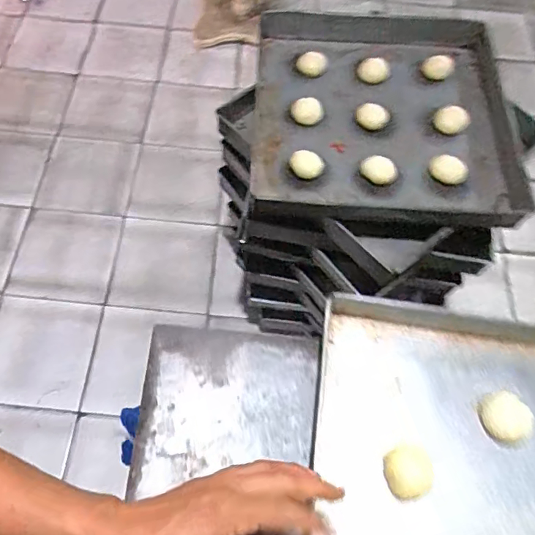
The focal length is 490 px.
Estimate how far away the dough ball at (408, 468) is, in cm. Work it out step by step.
Endpoints: (407, 443), (407, 501)
Actual size ~ 6.5 cm
Apparent size = 501 - 443 = 58 px
Distance = focal length * actual size / apparent size = 490 * 6.5 / 58 = 54.9 cm
